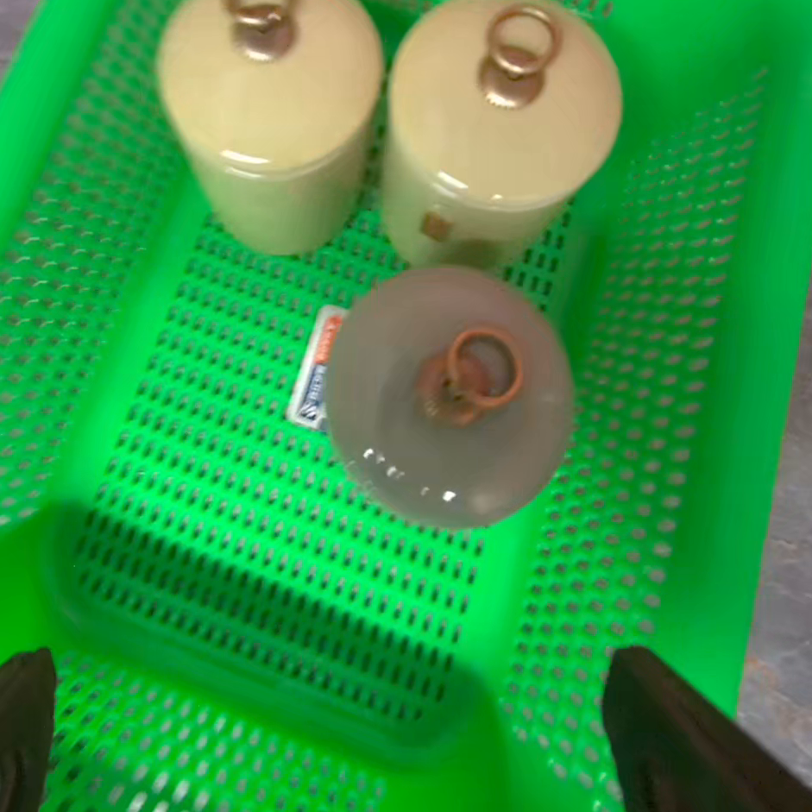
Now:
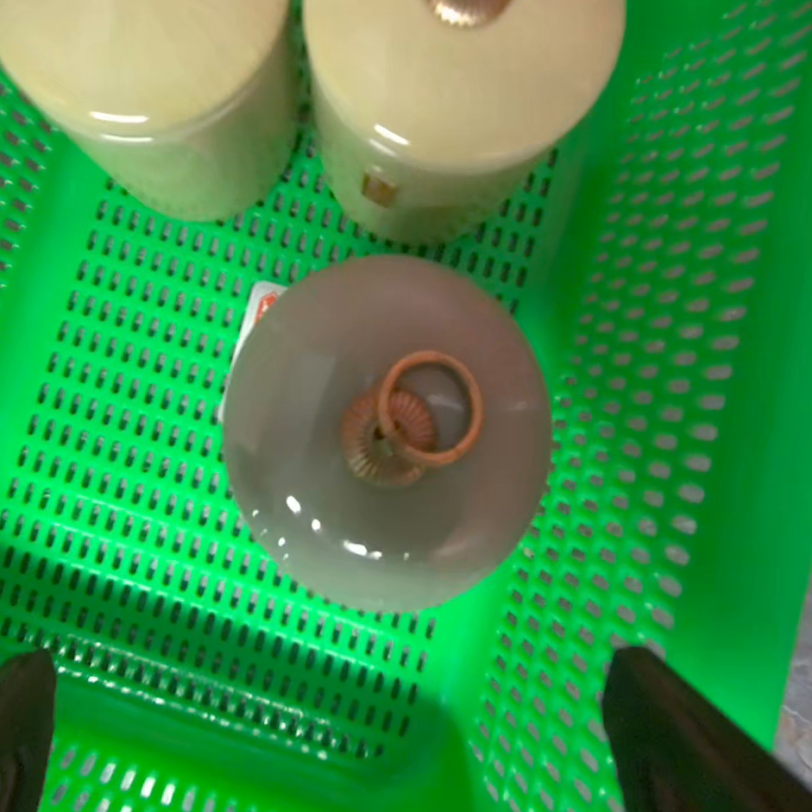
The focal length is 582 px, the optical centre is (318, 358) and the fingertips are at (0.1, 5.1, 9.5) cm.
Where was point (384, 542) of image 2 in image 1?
[449, 474]
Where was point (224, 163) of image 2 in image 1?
[309, 208]
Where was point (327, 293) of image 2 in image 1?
[403, 291]
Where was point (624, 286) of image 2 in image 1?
[621, 331]
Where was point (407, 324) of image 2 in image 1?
[467, 310]
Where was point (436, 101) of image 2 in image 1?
[483, 159]
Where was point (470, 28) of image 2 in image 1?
[511, 109]
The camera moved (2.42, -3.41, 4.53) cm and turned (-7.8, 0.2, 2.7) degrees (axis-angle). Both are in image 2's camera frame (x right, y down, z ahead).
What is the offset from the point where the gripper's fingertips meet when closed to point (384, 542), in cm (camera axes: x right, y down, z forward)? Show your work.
In image 1: (449, 474)
Lens distortion: small
Without the rotation = (449, 474) rotated by (7.8, -0.2, -2.7) degrees = (448, 387)
Disparity in y = 387 − 542 = -155 px
Pixels from centre = 387 − 358 = 29 px
Depth = (focal length × move down − pixels from centre × move ahead) / disparity = (582 × (-3.41) − 29 × 4.53) / (-155) = (-1984.62 − 131.37) / (-155) = -2115.99 / (-155) = 13.7 cm
Right of the camera ≈ 1.6 cm
Down from the camera ≈ 4.0 cm
Offset = (right, down, depth) − fingertips = (1.6, 4.0, 13.7) − (0.1, 5.1, 9.5) = (1.5, -1.1, 4.2) cm
Between the fingers? no
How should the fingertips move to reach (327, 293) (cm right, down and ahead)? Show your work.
In image 1: (403, 291)
Lens distortion: small
Without the rotation = (403, 291) rotated by (7.8, -0.2, -2.7) degrees = (398, 205)
Disparity in y = 205 − 293 = -88 px
Pixels from centre = 205 − 358 = -153 px
Depth = (focal length × move down − pixels from centre × move ahead) / disparity = (582 × (-3.41) − (-153) × 4.53) / (-88) = (-1984.62 − (-693.09)) / (-88) = -1291.53 / (-88) = 14.7 cm
Right of the camera = (x − centre x) × depth / focal length = (327 − 318) × 14.7 / 582 = 0.2 cm
Down from the camera = (y − centre y) × depth / focal length = (293 − 358) × 14.7 / 582 = -1.6 cm
Offset = (right, down, depth) − fingertips = (0.2, -1.6, 14.7) − (0.1, 5.1, 9.5) = (0.1, -6.7, 5.2) cm
Between the fingers? no
